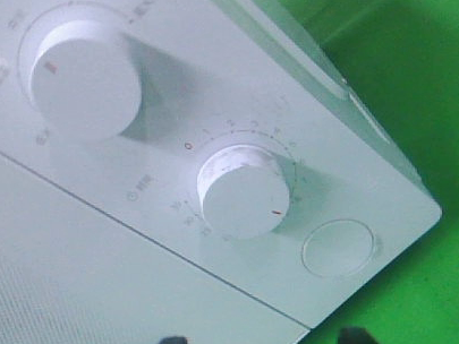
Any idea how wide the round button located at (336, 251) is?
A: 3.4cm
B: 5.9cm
A
